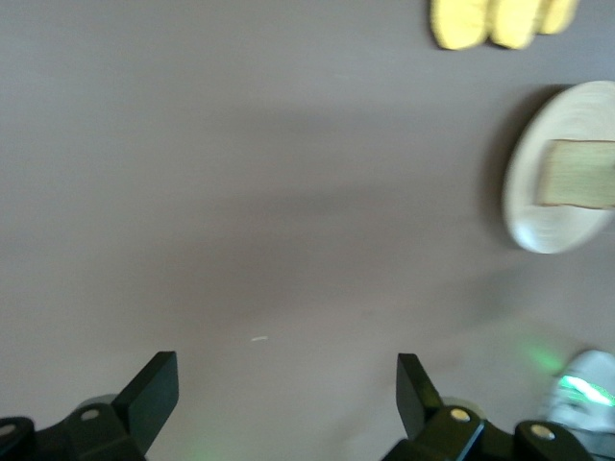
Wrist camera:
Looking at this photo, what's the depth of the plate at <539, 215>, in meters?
0.666 metres
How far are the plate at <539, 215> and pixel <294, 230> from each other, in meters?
0.460 metres
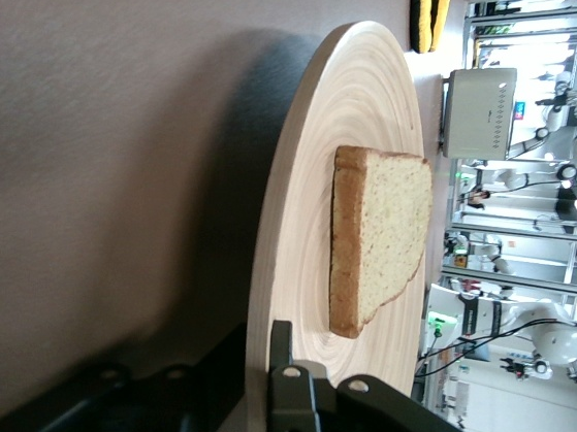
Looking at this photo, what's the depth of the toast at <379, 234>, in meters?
0.253 metres
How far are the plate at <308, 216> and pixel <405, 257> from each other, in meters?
0.123 metres
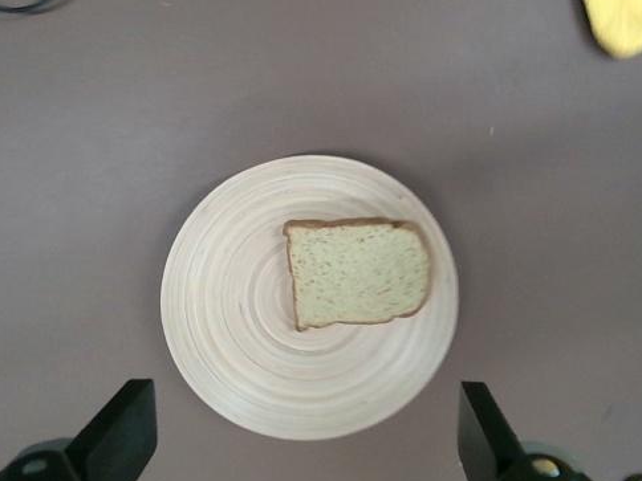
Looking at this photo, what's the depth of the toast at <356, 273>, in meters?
0.525 metres
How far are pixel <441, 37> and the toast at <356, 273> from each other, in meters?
0.258 metres
